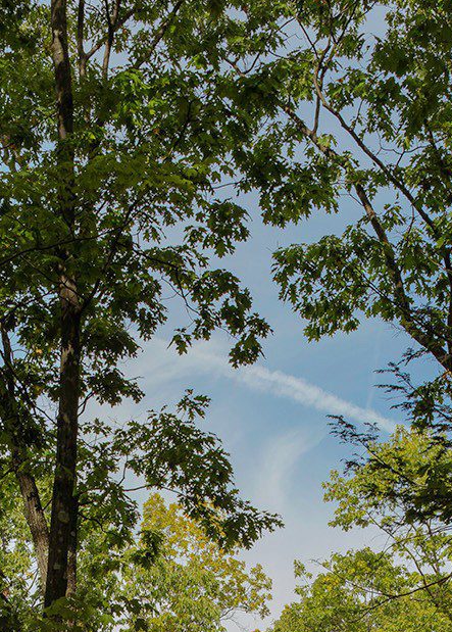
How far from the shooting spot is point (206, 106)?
47.4 ft

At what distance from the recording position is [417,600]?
102 feet

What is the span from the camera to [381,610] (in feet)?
106

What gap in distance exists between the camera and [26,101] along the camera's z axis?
14812mm

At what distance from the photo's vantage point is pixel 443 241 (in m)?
12.4

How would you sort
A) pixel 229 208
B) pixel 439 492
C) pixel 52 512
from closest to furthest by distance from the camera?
pixel 439 492 → pixel 52 512 → pixel 229 208

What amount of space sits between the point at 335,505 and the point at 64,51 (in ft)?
54.1

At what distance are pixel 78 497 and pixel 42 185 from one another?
165 inches

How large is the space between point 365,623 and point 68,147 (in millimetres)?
25092

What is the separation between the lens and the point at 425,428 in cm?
1057

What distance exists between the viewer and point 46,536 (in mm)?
14868

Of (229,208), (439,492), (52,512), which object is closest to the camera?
(439,492)

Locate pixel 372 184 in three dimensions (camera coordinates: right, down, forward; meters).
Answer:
(1.76, -1.57, 15.28)

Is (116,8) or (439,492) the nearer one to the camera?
(439,492)

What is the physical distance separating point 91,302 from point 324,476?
17.6 meters

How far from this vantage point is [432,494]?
33.3ft

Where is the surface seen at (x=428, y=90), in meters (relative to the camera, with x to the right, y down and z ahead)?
(1.84, -2.04, 11.63)

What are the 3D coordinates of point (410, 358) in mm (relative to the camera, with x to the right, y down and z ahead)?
(1646, 383, 11235)

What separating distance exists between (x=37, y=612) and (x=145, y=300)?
392cm

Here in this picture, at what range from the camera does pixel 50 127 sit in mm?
15679

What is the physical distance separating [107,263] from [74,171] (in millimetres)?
2623

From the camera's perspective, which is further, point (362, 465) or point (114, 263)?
point (114, 263)

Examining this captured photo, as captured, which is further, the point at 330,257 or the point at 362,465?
the point at 330,257
